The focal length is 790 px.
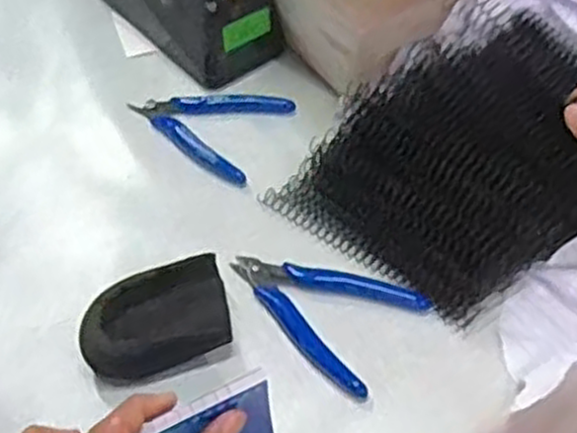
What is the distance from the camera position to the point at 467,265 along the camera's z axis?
1.589ft

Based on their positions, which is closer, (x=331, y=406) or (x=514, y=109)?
(x=331, y=406)

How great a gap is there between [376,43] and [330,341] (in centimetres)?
22.0

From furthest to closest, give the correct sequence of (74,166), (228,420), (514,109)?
(74,166)
(514,109)
(228,420)

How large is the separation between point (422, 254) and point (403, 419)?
10.5 cm

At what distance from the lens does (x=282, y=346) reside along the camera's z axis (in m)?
0.471

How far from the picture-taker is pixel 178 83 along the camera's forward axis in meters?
0.613

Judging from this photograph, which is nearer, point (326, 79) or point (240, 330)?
point (240, 330)

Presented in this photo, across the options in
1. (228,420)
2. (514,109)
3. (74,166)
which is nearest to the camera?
(228,420)

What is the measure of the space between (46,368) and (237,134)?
21.4 cm

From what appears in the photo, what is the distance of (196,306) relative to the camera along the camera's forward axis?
0.477 m

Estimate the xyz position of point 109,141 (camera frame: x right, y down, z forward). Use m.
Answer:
(-0.131, -0.055, 0.579)

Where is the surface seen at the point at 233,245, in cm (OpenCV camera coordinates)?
(-3.6, 1.9, 51.8)

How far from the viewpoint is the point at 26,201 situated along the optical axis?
1.782 feet

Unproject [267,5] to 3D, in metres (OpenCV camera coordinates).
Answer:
(-0.016, -0.162, 0.602)

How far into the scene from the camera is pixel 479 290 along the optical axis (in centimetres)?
47.9

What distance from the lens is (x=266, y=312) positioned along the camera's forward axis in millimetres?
484

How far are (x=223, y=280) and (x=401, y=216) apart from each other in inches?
4.74

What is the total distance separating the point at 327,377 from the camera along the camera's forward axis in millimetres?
455

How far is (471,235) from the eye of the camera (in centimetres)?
48.8

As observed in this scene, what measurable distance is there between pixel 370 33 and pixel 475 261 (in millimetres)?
174

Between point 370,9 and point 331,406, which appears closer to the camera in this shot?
point 331,406

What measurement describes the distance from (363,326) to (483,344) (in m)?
0.073
